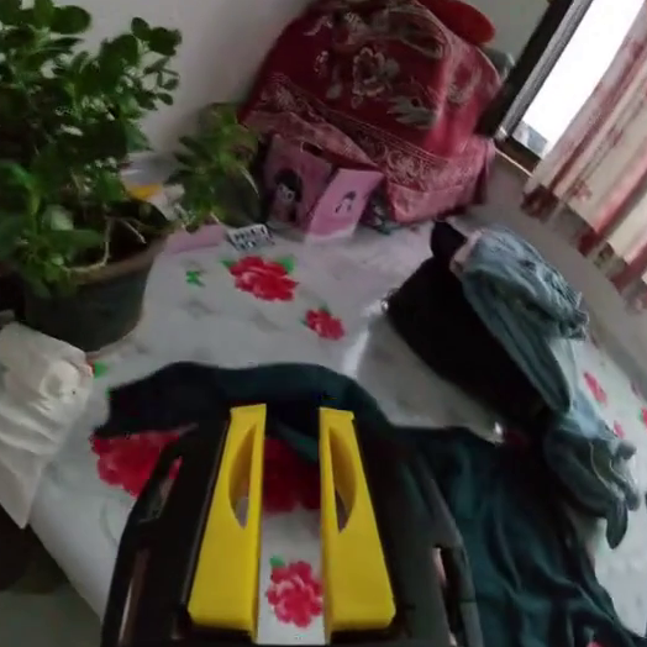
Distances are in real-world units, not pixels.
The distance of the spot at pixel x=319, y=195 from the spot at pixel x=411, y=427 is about 62.2 cm.
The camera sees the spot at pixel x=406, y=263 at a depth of 113.9 cm.
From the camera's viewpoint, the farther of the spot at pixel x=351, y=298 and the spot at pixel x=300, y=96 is the spot at pixel x=300, y=96.
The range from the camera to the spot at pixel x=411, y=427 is 63.7 cm.
